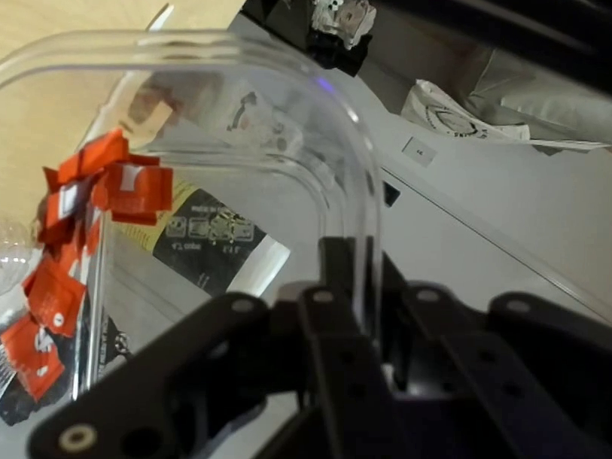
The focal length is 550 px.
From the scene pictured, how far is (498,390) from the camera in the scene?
89 mm

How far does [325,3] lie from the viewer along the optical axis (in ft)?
5.285

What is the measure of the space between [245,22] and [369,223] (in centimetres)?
207.6

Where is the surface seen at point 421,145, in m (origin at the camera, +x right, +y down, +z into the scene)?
(0.462, -0.339, 2.275)

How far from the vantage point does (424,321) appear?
0.118 meters

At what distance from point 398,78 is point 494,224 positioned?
75.9cm

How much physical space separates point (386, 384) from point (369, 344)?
0.013 metres

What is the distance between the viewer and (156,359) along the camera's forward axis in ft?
0.328

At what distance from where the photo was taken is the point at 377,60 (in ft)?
6.421

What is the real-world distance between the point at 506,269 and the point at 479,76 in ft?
3.186

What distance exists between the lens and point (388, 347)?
0.459 feet

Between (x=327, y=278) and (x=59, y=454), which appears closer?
(x=59, y=454)

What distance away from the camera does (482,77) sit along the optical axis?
1.637 m

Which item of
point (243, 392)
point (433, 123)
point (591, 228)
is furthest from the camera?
point (591, 228)

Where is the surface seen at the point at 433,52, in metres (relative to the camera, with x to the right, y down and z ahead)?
(0.433, -0.607, 1.932)

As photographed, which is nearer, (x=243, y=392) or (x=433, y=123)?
(x=243, y=392)

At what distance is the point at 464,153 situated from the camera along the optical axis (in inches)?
89.46

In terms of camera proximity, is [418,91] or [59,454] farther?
[418,91]

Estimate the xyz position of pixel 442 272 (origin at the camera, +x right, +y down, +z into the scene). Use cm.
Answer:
(56.5, 18.1, 238.3)

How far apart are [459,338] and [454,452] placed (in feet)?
0.079

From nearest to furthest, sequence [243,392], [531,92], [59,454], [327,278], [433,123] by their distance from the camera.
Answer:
[59,454], [243,392], [327,278], [531,92], [433,123]

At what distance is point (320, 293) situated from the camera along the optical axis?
5.20 inches

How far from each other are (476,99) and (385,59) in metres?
0.407
